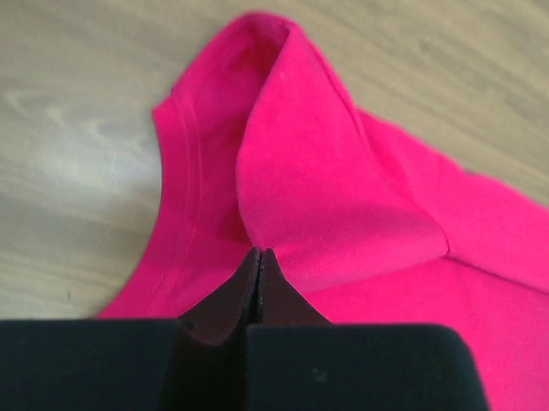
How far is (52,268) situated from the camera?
22.6 cm

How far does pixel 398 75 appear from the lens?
315mm

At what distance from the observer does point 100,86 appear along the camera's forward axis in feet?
0.77

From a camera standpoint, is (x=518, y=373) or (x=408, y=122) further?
(x=518, y=373)

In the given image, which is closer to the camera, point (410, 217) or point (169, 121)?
point (169, 121)

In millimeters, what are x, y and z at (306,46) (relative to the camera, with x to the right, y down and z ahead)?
(23, -115, 267)

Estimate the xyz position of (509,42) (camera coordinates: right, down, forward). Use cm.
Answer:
(23.2, -16.1, 36.1)

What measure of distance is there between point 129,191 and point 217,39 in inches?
4.76

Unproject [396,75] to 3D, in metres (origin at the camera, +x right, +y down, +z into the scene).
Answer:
(0.104, -0.111, 0.314)

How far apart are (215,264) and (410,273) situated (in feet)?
0.58

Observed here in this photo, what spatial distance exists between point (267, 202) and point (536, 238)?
29.4 cm

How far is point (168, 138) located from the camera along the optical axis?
246 mm

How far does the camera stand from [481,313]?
351 mm

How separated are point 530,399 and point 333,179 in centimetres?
32.6

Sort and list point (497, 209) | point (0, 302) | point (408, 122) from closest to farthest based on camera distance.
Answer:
point (0, 302) < point (408, 122) < point (497, 209)

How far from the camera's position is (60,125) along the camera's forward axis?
0.23 meters

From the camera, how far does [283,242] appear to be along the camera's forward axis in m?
0.25

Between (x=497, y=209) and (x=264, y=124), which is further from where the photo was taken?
(x=497, y=209)

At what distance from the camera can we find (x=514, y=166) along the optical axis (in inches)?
14.40

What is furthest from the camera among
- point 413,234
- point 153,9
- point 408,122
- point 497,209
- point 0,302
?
point 497,209

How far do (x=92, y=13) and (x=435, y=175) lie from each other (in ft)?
0.95

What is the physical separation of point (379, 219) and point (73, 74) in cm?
23.4

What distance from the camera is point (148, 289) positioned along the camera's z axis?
0.24 metres
